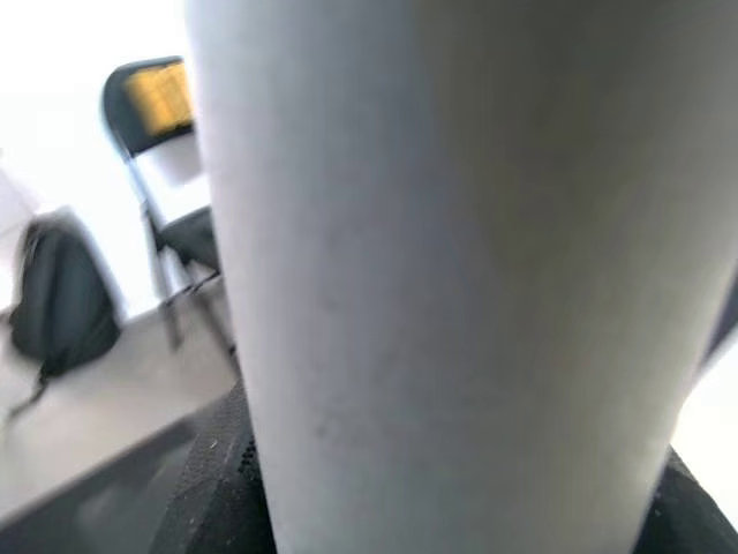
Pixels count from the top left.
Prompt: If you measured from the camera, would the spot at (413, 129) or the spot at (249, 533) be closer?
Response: spot at (413, 129)

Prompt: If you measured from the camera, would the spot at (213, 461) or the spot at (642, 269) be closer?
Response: spot at (642, 269)

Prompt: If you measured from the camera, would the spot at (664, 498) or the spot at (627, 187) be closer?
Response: spot at (627, 187)

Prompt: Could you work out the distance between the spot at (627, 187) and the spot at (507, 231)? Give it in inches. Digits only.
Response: 0.4

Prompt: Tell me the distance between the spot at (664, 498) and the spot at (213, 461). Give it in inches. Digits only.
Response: 2.4

